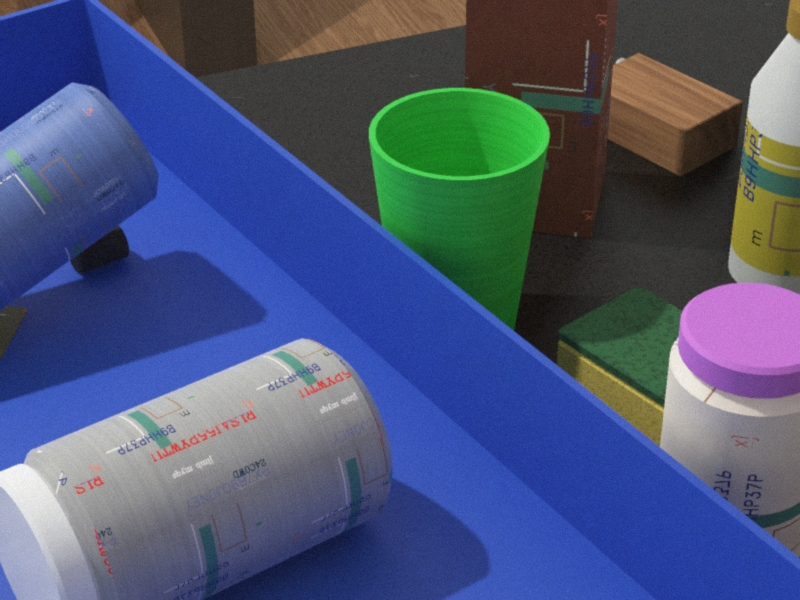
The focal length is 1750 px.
Taking depth into account, the block at (x=670, y=115) and the jar at (x=740, y=401) are 34.2 centimeters apart.
Looking through the camera, the point at (x=306, y=226) is about 86.3 centimeters away.
The depth of the cap at (x=102, y=251) is 89.6 centimeters.
By my estimate, the cup at (x=463, y=210) is 78.2 centimeters from the camera.
